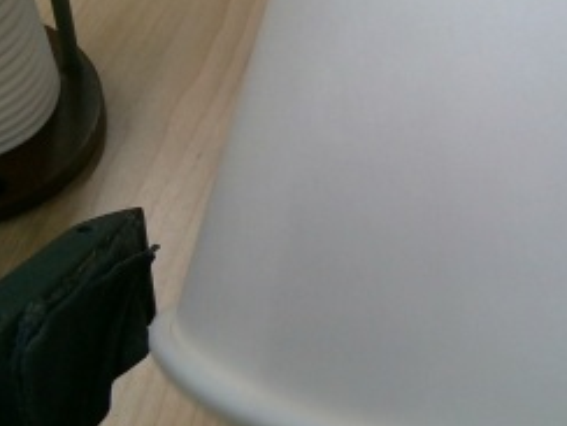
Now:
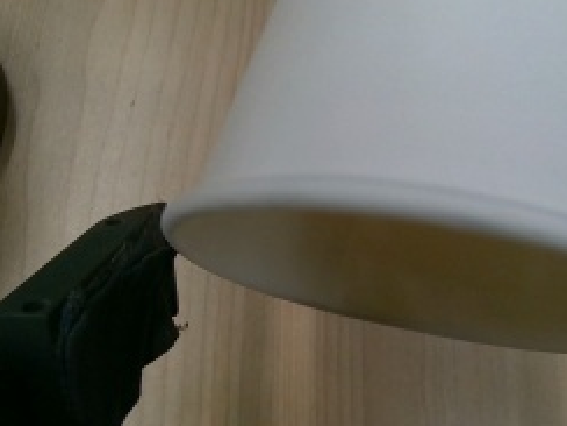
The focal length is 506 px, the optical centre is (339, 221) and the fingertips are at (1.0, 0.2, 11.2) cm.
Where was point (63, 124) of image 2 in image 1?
[140, 160]
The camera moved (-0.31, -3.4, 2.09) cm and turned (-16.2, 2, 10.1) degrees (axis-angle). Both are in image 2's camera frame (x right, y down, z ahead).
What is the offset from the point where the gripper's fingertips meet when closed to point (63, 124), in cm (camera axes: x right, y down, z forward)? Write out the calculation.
Match in image 1: (140, 160)
Lens distortion: small
With the camera's turn undone = (140, 160) rotated by (16.2, -2, -10.1) degrees = (83, 46)
Shift in y = 46 − 124 = -78 px
Pixels from centre = 46 − 221 = -175 px
Depth = (focal length × move down − pixels from centre × move ahead) / shift = (506 × (-3.4) − (-175) × 2.09) / (-78) = (-1720.4 − (-365.75)) / (-78) = -1354.65 / (-78) = 17.4 cm
Right of the camera = (x − centre x) × depth / focal length = (63 − 339) × 17.4 / 506 = -9.5 cm
Down from the camera = (y − centre y) × depth / focal length = (124 − 221) × 17.4 / 506 = -3.3 cm
From the fingertips = (right, down, depth) − fingertips = (-9.5, -3.3, 17.4) − (1.0, 0.2, 11.2) = (-10.5, -3.5, 6.2) cm
Is that point where the fingertips would close? no
